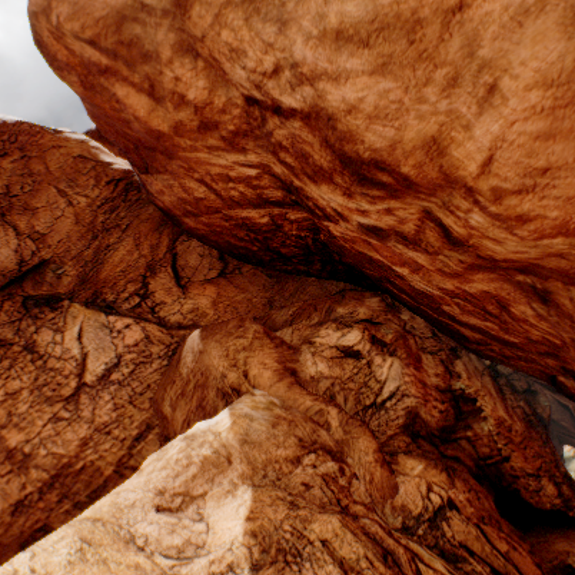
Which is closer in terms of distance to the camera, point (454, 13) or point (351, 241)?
point (454, 13)

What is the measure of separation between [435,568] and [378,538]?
1.22 metres

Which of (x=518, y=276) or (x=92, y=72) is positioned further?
(x=92, y=72)

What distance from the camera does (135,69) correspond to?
10656 millimetres

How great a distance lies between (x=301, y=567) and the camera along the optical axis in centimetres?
738

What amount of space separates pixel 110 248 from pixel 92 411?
6.73 m

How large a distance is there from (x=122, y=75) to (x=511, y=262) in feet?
31.7

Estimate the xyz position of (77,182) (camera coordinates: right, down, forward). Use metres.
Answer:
(-8.73, -4.51, 20.38)

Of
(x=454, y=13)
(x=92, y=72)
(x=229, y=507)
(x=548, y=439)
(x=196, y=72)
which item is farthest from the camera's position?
(x=548, y=439)

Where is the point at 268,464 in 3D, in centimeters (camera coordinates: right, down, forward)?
(-34, 363, 976)

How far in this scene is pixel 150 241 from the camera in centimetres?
1906

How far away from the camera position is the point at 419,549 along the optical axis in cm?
882

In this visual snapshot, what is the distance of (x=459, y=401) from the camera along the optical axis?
13.2m

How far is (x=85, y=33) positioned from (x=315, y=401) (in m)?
9.74

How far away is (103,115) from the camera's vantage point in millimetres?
12666

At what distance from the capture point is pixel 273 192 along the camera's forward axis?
13401 mm

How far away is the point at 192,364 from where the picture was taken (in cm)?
1392

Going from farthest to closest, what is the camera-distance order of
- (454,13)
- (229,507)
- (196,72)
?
(196,72)
(229,507)
(454,13)

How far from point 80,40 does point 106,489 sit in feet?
38.8

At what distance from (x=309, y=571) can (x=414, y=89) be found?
7.81 meters

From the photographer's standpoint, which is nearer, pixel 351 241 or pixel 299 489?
pixel 299 489

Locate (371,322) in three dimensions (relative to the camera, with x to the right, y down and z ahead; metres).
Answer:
(2.69, 1.09, 14.26)

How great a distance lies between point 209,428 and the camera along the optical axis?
10896mm
